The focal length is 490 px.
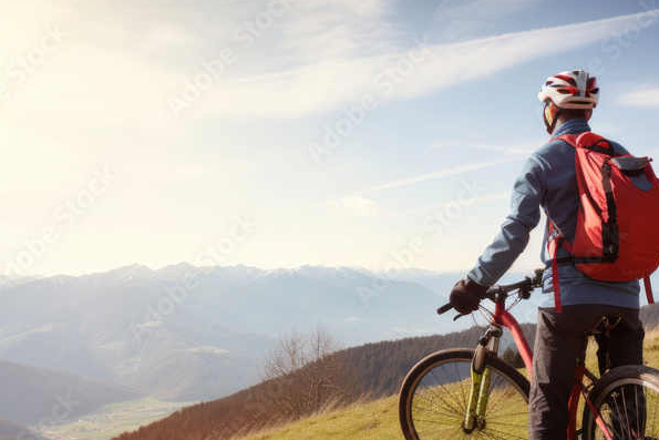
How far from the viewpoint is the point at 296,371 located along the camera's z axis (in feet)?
113

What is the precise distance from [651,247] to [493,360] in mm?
1683

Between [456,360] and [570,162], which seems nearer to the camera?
[570,162]

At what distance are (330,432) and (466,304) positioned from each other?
23.4 feet

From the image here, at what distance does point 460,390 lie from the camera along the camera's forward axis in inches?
176

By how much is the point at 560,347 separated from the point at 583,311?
278mm

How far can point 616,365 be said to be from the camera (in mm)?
3495

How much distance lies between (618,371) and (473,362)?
1.37m

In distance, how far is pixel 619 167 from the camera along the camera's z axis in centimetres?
311

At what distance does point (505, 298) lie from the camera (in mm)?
4292

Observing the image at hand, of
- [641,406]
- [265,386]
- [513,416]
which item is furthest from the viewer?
[265,386]

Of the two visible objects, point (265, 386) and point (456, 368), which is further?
point (265, 386)

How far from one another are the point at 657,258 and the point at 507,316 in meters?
1.45

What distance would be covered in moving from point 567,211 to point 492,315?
1.36 meters

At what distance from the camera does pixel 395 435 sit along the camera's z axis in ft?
25.8

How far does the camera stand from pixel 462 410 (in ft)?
14.5

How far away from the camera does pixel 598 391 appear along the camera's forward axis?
335 centimetres

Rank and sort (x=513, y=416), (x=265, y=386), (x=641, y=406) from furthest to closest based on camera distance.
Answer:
1. (x=265, y=386)
2. (x=513, y=416)
3. (x=641, y=406)

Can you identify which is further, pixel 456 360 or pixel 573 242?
pixel 456 360

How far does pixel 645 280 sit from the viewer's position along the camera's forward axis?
3.46 m

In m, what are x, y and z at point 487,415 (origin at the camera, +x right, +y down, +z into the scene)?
(1.40, 1.76, 4.32)

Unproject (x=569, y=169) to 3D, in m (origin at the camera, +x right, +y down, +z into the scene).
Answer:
(1.55, -0.30, 3.39)

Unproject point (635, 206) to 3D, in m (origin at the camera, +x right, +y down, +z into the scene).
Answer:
(1.78, -0.05, 3.05)
